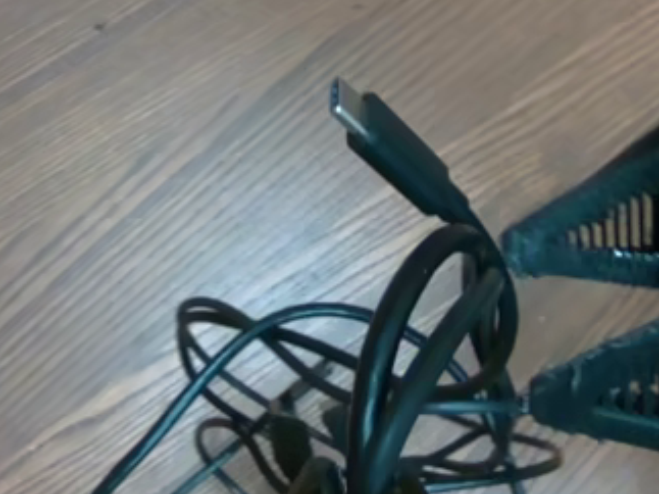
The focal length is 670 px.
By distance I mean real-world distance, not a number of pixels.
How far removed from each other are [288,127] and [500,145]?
0.518 ft

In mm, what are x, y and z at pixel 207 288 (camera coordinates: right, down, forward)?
(-81, 28, 450)

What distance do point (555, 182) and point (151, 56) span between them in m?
0.310

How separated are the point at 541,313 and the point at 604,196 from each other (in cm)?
25.0

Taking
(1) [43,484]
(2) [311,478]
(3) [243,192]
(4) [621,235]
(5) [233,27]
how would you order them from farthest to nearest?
(5) [233,27], (3) [243,192], (1) [43,484], (4) [621,235], (2) [311,478]

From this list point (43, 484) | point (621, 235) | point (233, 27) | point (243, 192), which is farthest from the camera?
point (233, 27)

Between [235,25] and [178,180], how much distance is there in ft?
0.418

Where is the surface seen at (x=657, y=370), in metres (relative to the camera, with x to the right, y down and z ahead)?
(0.081, 0.030, 0.158)

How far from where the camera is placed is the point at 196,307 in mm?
447

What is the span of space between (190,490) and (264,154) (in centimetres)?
23.0

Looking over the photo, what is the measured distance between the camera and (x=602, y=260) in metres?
0.238

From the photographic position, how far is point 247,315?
44.7cm

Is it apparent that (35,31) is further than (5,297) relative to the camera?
Yes

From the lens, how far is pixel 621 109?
0.506 m

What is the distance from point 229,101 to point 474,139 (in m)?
0.181

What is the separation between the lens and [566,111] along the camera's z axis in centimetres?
50.2

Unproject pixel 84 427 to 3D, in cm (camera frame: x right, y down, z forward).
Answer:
(-15.3, 11.4, 42.4)

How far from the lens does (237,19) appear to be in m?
0.501

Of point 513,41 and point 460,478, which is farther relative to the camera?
point 513,41

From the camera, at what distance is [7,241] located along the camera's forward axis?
0.449 metres

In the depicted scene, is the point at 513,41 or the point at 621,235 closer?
the point at 621,235

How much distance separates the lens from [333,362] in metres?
0.442

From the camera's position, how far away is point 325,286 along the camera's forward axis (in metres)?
0.456
